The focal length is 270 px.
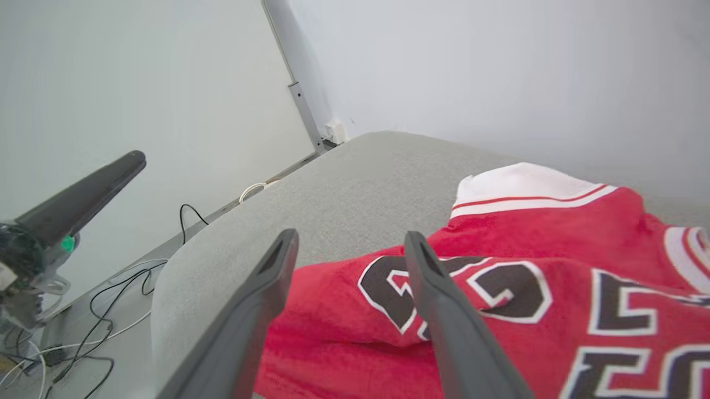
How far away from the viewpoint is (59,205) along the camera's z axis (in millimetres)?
150

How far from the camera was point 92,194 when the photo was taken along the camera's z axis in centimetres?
15.8

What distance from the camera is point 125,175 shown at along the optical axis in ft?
0.551
